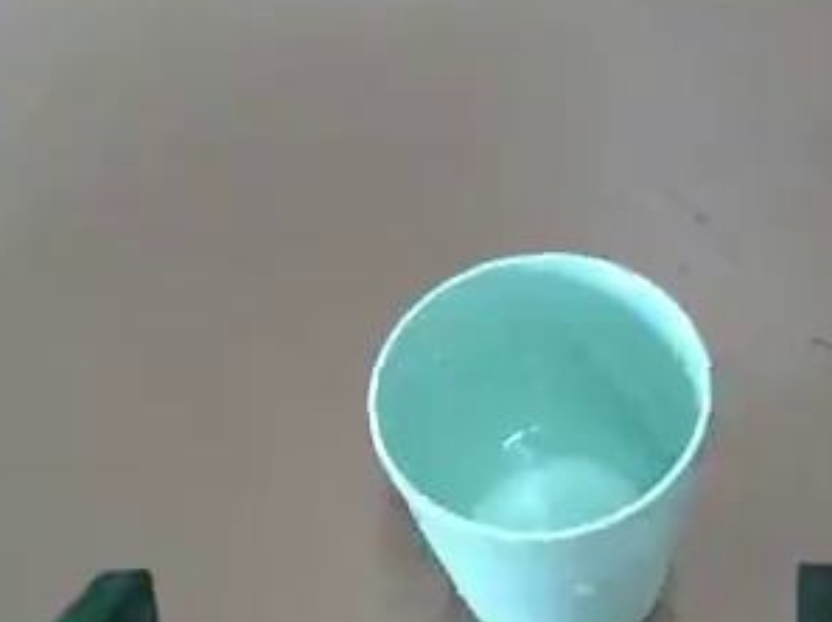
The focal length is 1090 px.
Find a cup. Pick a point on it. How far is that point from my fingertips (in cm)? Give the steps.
Where the fingertips would meet: pixel (487, 572), depth: about 15.6 cm
Cup: pixel (539, 390), depth: about 29.9 cm
Forward = object depth - fingertip depth = 29.9 - 15.6 = 14.3 cm
Right of the fingertips: about 0.6 cm
Down from the fingertips: about 0.0 cm
Straight-line distance = sqrt(forward^2 + right^2 + down^2) = sqrt(14.3^2 + 0.6^2 + 0.0^2) = 14.3 cm
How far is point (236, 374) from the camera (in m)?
0.353
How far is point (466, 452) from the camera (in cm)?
29.9
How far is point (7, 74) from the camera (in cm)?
48.7
